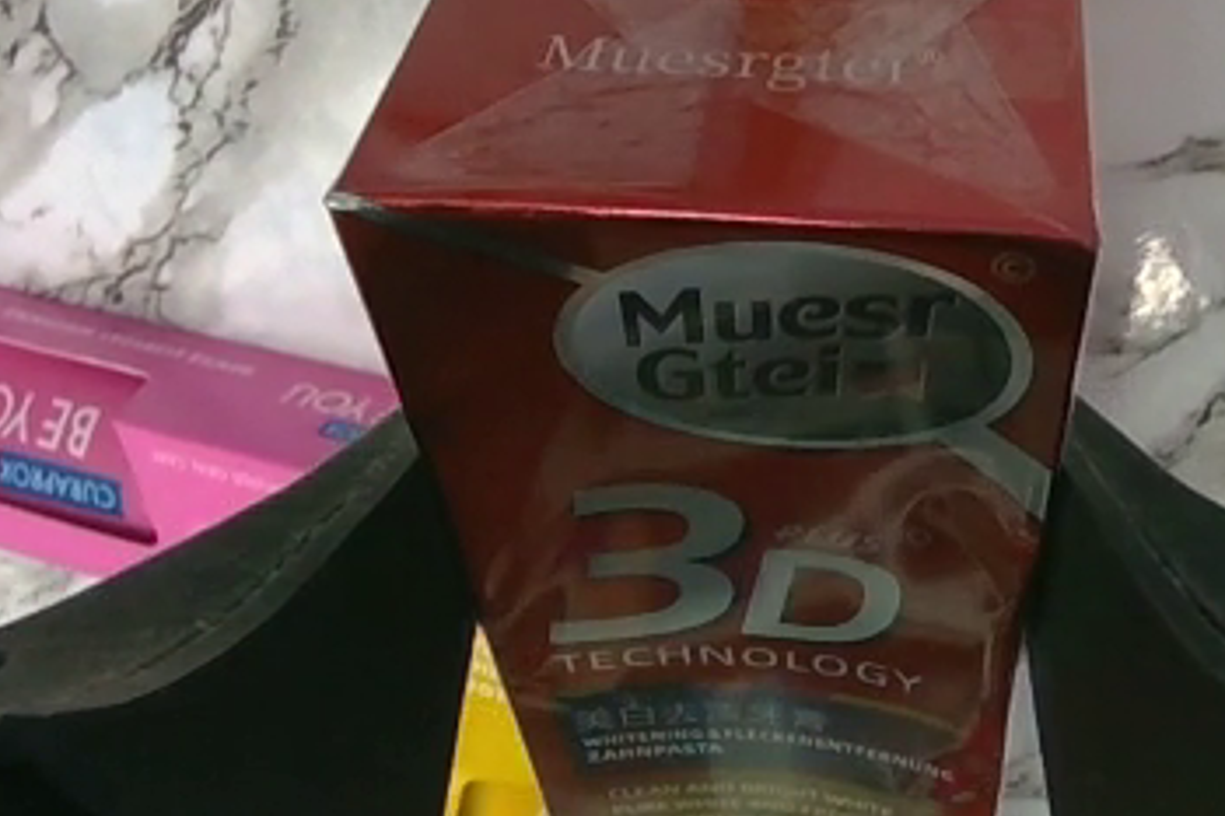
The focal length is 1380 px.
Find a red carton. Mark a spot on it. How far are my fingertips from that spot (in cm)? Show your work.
Where the fingertips would meet: at (747, 410), depth ≈ 14.9 cm
Red carton: at (726, 134), depth ≈ 10.0 cm
Ahead = object depth − fingertip depth = 10.0 − 14.9 = -4.9 cm
Right of the fingertips ≈ 0.0 cm
Down from the fingertips ≈ -2.6 cm
Straight-line distance = √(ahead² + right² + down²) = √((-4.9)² + 0.0² + (-2.6)²) = 5.5 cm
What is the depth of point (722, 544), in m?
0.122
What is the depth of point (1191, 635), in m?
0.079
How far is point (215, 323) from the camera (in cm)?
27.2
